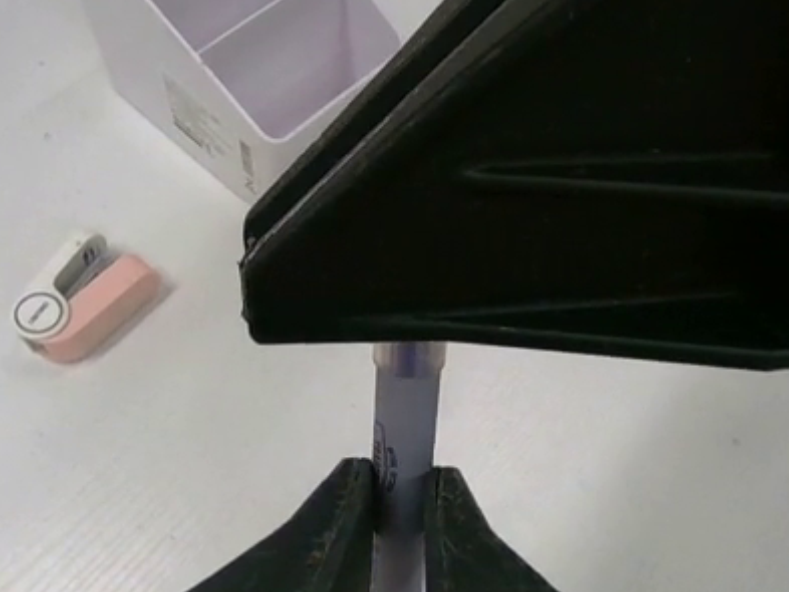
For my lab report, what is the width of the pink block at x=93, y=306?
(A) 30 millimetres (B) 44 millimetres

(B) 44 millimetres

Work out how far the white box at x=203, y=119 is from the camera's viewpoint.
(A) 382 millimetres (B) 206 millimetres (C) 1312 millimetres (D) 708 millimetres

(A) 382 millimetres

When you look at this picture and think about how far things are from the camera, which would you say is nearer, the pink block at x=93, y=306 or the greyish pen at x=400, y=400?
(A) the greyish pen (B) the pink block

(A) the greyish pen

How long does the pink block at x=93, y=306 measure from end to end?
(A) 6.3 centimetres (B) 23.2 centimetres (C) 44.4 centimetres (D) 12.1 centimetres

(A) 6.3 centimetres

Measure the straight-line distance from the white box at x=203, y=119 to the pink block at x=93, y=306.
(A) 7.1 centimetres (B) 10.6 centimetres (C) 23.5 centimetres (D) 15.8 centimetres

(B) 10.6 centimetres

